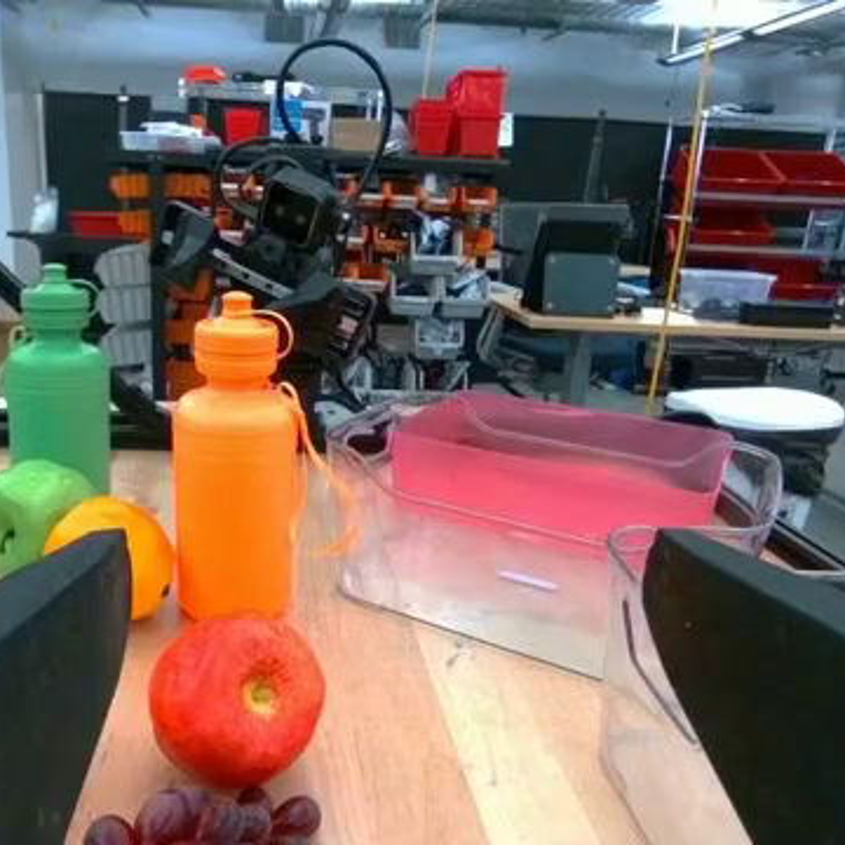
Plotting raw top-origin pixel (x, y) centers on a standard y-up chart, which point sits nearer the chart's top, the red apple or the orange bottle near (238, 480)? Format: JSON
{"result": "the red apple"}
Suppose the green bottle near (55, 367) is rotated so it points at the red apple. Does it then point left or right in the camera's view? Format: JSON
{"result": "right"}
From the camera's view, does the red apple add to the count of things on the gripper's left side? Format: JSON
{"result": "yes"}
In which direction, rightward or leftward from the camera, would a sideways sweep of the orange bottle near (238, 480) bring it into contact with the green bottle near (55, 367)? Format: JSON
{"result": "leftward"}
If both were identical tools, which would look larger to this wrist camera, the red apple or the green bottle near (55, 367)? Format: JSON
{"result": "the red apple"}
